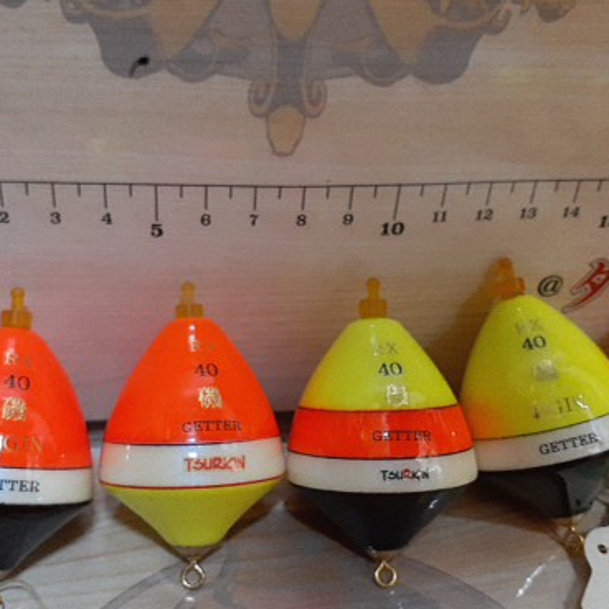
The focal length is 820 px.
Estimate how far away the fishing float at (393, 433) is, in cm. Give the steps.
Opposite edges: (370, 279), (389, 588)
Actual span ≈ 6.5 cm
Span in pixels = √((389 − 370)² + (588 − 279)²) = 310 px
Distance from the camera = focal length × actual span / span in pixels = 820 × 6.5 / 310 = 17.2 cm
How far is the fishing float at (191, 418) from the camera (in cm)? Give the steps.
Opposite edges: (184, 283), (193, 589)
Actual span ≈ 6.6 cm
Span in pixels = √((193 − 184)² + (589 − 283)²) = 306 px
Distance from the camera = focal length × actual span / span in pixels = 820 × 6.6 / 306 = 17.7 cm
